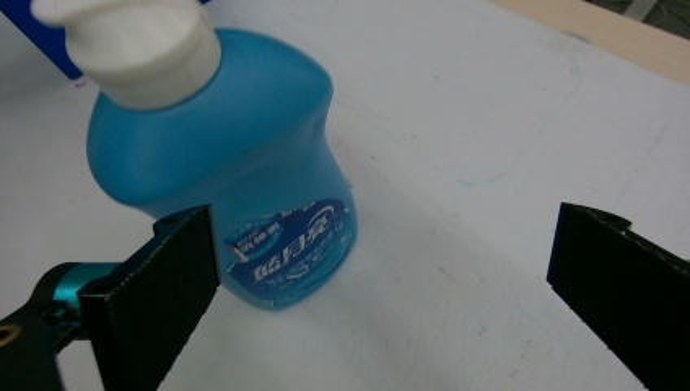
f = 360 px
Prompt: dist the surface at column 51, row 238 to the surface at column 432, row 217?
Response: The vector from the surface at column 51, row 238 to the surface at column 432, row 217 has a length of 29.7 centimetres.

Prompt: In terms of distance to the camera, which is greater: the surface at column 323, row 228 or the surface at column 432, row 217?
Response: Between the surface at column 432, row 217 and the surface at column 323, row 228, the one that lies farther from the camera is the surface at column 432, row 217.

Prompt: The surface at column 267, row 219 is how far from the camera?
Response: The distance between the camera and the surface at column 267, row 219 comes out to 15.1 centimetres.

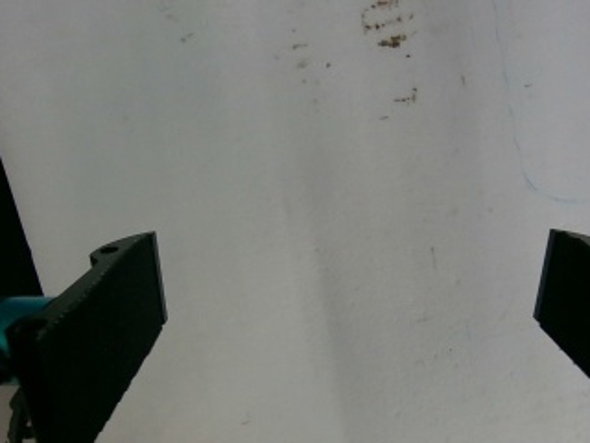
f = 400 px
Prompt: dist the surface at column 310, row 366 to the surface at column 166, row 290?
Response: The vector from the surface at column 310, row 366 to the surface at column 166, row 290 has a length of 10.1 centimetres.

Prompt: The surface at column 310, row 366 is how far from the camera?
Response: The distance between the camera and the surface at column 310, row 366 comes out to 25.3 centimetres.

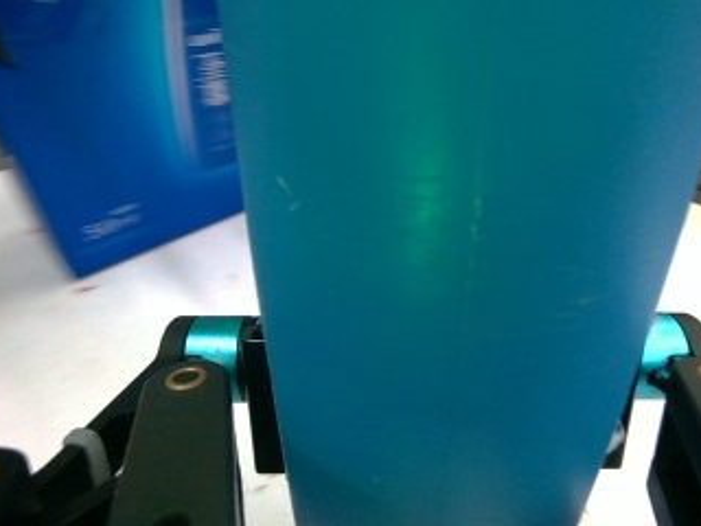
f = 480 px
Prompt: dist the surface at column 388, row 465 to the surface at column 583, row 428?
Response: The vector from the surface at column 388, row 465 to the surface at column 583, row 428 has a length of 2.6 centimetres.

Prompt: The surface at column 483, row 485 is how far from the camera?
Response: The distance between the camera and the surface at column 483, row 485 comes out to 6.1 centimetres.

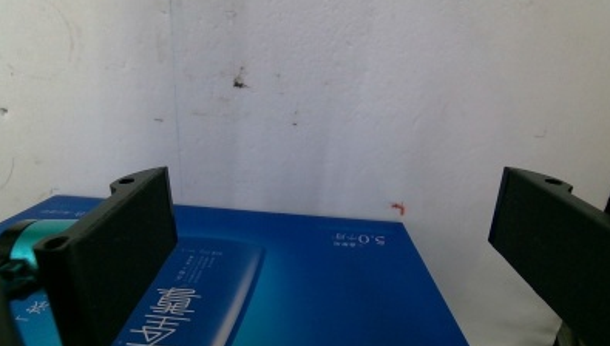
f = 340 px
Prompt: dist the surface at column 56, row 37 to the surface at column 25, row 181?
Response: The vector from the surface at column 56, row 37 to the surface at column 25, row 181 has a length of 10.3 centimetres.

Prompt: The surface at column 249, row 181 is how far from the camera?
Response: The distance between the camera and the surface at column 249, row 181 comes out to 23.0 centimetres.

